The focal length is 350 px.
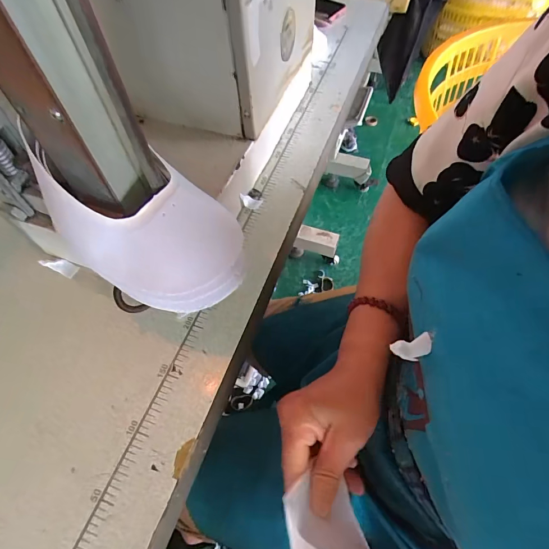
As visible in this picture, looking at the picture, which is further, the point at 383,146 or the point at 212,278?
the point at 383,146

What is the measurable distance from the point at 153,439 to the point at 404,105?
1.709m

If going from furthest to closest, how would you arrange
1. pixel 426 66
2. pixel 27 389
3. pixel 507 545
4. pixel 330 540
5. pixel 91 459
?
pixel 426 66 > pixel 27 389 > pixel 91 459 > pixel 330 540 > pixel 507 545

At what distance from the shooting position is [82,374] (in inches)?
12.61

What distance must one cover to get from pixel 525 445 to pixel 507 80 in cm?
22.1

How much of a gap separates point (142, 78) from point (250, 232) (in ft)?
0.633

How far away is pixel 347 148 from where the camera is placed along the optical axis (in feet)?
4.805

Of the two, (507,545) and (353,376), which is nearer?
(507,545)

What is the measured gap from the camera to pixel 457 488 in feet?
0.609

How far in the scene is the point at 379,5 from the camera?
0.641 meters

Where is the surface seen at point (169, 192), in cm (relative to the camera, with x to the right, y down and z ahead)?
(-7.9, -6.1, 26.4)

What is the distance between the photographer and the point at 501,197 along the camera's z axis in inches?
6.16

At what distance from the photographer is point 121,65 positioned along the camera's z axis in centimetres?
36.4

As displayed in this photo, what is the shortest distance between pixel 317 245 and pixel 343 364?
2.851 feet

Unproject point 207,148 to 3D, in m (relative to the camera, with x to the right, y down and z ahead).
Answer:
(-0.074, -0.140, 0.393)

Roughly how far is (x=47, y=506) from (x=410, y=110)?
5.845 feet

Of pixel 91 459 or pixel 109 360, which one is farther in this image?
pixel 109 360

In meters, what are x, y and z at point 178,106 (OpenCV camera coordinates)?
(-0.104, -0.181, 0.382)

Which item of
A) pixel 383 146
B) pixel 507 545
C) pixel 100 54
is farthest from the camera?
pixel 383 146

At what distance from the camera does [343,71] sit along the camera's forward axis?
552mm

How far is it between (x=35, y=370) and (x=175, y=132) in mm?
286

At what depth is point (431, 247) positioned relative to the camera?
22.3 centimetres

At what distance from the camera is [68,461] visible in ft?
0.919
